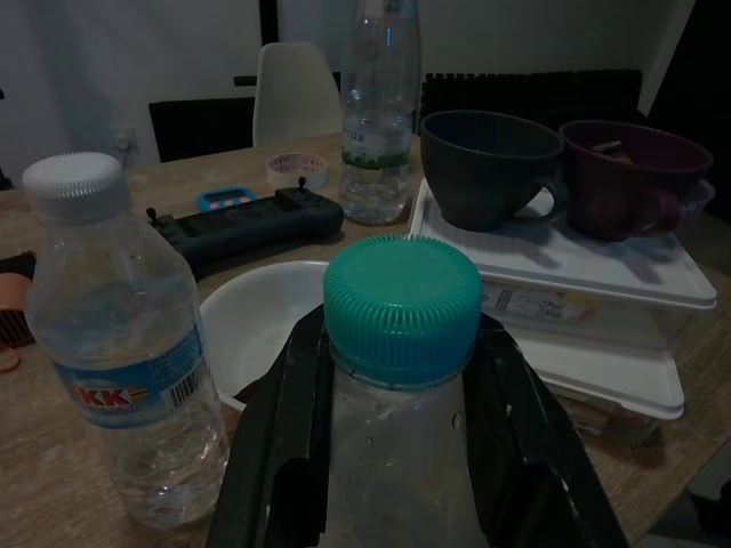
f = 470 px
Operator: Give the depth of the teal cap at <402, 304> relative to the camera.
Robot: 7.0 cm
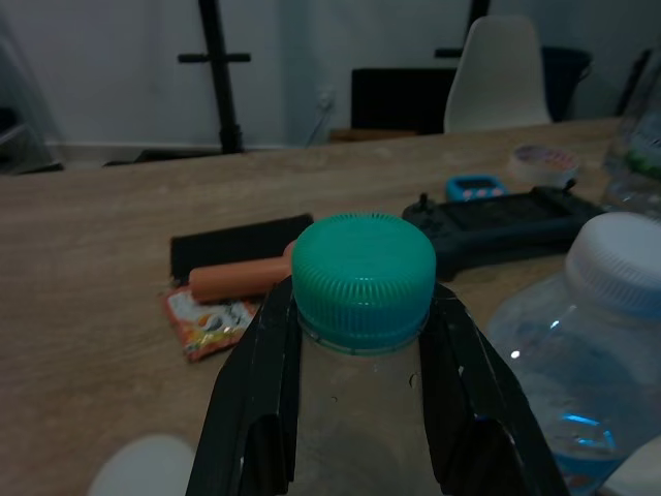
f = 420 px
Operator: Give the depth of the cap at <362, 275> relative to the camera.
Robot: 7.4 cm
